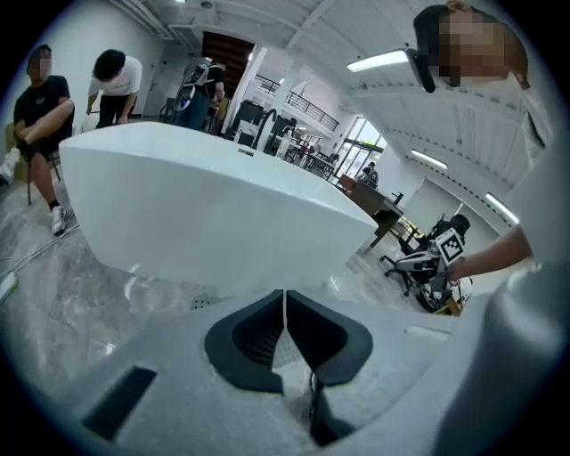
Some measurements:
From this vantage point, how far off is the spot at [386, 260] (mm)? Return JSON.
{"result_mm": 2028}

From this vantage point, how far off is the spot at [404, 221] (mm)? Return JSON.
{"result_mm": 4309}

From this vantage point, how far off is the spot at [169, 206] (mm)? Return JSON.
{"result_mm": 326}

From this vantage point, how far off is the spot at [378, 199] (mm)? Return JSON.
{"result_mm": 1410}

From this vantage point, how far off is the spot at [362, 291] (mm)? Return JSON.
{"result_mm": 1108}

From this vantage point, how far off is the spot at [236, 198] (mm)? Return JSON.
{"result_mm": 374}

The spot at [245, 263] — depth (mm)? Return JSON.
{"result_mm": 563}

